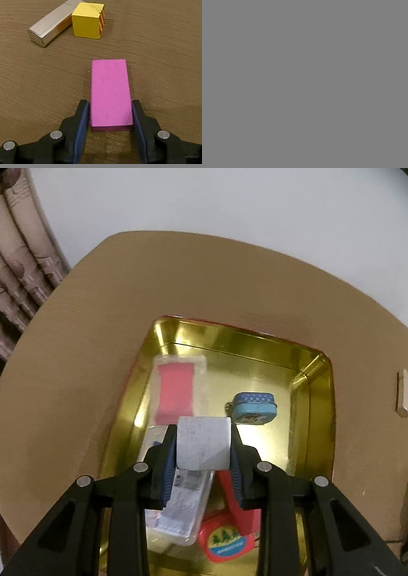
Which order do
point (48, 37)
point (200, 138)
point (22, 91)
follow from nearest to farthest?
point (200, 138)
point (22, 91)
point (48, 37)

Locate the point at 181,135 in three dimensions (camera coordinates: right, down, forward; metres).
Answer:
(0.060, 0.043, 0.106)

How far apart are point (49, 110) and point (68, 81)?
0.031 m

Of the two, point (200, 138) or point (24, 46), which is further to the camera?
point (24, 46)

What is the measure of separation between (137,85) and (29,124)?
3.80 inches

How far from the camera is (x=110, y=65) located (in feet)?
0.436

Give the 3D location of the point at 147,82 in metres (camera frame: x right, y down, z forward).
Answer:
(0.040, 0.001, 0.133)

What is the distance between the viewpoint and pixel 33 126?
4.61 inches

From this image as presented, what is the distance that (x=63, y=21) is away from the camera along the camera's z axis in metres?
0.164

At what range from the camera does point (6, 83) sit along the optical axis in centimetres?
14.0

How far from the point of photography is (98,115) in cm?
11.2

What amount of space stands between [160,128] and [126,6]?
0.569 ft

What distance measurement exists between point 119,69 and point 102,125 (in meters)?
0.049

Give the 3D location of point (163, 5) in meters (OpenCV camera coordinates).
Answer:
(0.093, -0.111, 0.201)

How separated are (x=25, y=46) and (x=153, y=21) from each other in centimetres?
15.8

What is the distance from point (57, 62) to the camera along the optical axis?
151mm

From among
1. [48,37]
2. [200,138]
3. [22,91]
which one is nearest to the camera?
[200,138]

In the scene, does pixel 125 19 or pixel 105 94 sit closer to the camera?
pixel 105 94

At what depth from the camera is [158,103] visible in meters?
0.122

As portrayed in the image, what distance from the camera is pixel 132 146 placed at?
0.357 feet

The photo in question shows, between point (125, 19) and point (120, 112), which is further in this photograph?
point (125, 19)

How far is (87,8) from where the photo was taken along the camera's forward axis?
0.498ft
